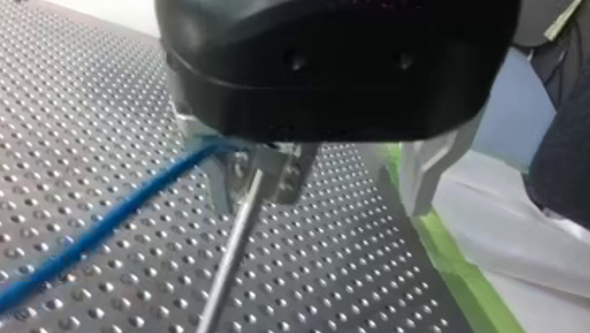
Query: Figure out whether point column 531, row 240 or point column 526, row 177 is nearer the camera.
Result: point column 531, row 240
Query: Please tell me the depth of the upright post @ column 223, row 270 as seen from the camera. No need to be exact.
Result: 8 inches
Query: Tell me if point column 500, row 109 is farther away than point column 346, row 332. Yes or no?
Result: yes
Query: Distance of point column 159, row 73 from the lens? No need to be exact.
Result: 24 inches
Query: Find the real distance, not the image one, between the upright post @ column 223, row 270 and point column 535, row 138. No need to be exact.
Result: 39 inches
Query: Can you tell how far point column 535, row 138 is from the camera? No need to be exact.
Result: 40 inches
